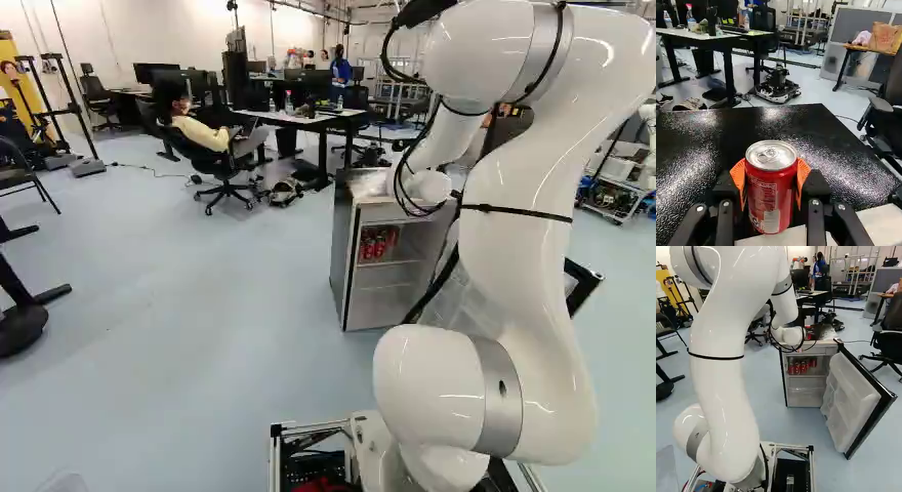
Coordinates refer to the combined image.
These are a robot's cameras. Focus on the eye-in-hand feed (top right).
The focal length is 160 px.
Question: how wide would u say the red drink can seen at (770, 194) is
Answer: 4.8 centimetres

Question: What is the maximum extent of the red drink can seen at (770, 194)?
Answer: 11.0 centimetres

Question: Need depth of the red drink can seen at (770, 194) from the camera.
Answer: 16.5 centimetres

